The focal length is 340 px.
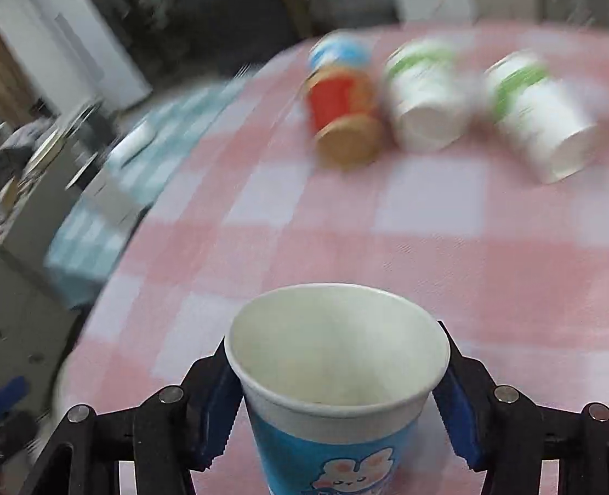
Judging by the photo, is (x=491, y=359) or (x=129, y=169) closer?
(x=491, y=359)

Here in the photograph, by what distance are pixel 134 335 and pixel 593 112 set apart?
1.605 feet

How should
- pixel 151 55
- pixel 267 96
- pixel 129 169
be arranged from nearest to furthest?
pixel 267 96
pixel 129 169
pixel 151 55

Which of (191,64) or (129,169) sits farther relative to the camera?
(191,64)

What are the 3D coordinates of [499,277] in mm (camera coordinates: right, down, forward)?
(117, 18, 178)

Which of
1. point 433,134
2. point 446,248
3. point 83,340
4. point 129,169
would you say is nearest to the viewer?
point 446,248

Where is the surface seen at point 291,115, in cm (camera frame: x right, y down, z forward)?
(-1.8, -16.1, 39.1)

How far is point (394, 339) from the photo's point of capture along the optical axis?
111 mm

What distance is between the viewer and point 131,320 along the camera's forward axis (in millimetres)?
298

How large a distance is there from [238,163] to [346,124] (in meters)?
0.170

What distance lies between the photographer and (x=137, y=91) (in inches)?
97.19

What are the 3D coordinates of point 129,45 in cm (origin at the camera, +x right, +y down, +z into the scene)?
(-144.9, -159.4, 206.7)

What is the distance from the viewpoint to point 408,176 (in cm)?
25.6

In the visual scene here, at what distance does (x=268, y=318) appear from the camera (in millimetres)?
113

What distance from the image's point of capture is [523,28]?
1.106 ft

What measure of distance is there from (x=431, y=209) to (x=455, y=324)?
0.090 metres

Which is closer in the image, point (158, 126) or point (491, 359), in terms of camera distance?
point (491, 359)

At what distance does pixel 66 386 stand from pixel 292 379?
1.114 ft

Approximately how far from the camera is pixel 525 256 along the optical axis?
0.177 metres

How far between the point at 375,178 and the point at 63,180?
1089mm

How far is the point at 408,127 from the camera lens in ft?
0.814

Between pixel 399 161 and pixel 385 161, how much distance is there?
0.043 feet

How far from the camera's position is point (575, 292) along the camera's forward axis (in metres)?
0.149
